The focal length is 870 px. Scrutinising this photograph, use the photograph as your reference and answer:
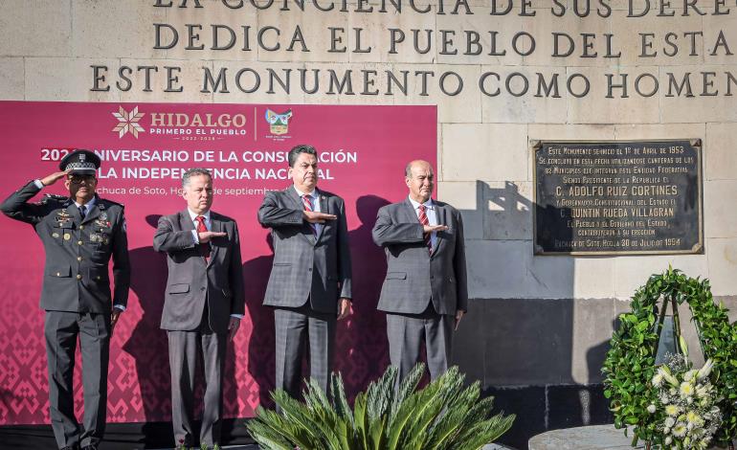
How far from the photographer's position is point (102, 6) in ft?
20.8

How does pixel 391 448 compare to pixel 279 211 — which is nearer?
pixel 391 448

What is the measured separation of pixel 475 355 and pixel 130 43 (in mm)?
3433

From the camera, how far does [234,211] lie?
638 cm

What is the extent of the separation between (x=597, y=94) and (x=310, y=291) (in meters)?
2.78

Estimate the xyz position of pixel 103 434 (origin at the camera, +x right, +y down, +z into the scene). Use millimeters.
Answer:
(-1758, 1389, 5773)

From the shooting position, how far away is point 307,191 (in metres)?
5.89

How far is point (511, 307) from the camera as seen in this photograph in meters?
6.57

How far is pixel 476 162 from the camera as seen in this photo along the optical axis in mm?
6590

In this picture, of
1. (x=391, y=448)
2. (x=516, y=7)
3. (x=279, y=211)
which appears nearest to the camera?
(x=391, y=448)

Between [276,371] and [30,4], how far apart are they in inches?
125

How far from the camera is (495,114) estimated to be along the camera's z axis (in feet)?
21.7

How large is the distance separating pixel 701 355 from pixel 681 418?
10.3 ft

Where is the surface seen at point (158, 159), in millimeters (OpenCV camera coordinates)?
(-1534, -479, 6348)

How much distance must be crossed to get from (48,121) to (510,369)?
3849mm

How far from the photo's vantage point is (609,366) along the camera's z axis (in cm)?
402

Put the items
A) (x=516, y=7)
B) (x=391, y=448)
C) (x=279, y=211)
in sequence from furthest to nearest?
(x=516, y=7) > (x=279, y=211) > (x=391, y=448)

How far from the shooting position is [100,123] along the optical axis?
20.7ft

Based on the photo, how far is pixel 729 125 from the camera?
264 inches

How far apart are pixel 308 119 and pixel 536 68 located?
1792mm

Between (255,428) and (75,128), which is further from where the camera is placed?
(75,128)

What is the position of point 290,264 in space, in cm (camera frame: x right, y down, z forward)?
(-51, 26, 574)
